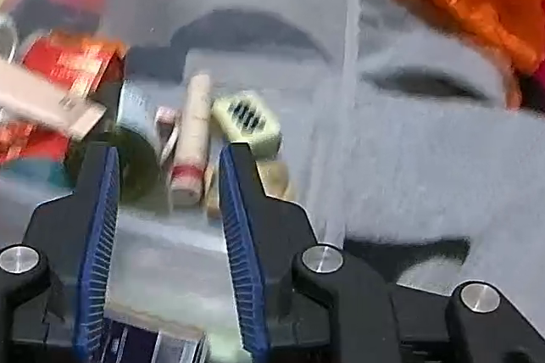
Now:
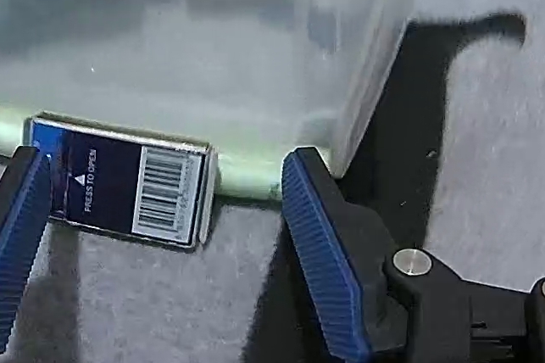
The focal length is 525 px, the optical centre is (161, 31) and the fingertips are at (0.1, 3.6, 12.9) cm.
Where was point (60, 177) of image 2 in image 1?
[101, 340]
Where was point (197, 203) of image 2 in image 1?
out of view
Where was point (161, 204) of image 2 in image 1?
out of view
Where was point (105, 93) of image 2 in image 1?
[139, 290]
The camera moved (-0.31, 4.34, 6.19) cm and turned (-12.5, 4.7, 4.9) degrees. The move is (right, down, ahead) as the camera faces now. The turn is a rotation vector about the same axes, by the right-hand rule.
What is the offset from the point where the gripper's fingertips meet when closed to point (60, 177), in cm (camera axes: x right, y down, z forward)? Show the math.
In image 1: (101, 340)
Lens distortion: too large to triangulate
Depth by eye ≈ 13.3 cm
Right of the camera ≈ -2.7 cm
Down from the camera ≈ 3.9 cm
From the fingertips = (right, down, depth) - fingertips = (-2.7, 3.9, 13.3) - (0.1, 3.6, 12.9) = (-2.8, 0.3, 0.4) cm
Would closing now pinch that exact spot? maybe
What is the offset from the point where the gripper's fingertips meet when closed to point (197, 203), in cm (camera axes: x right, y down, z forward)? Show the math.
In image 1: out of view, so can't triangulate
Depth by eye ≈ 12.6 cm
Right of the camera ≈ 0.9 cm
Down from the camera ≈ 4.3 cm
From the fingertips = (right, down, depth) - fingertips = (0.9, 4.3, 12.6) - (0.1, 3.6, 12.9) = (0.8, 0.7, -0.3) cm
Would closing now pinch that exact spot? yes
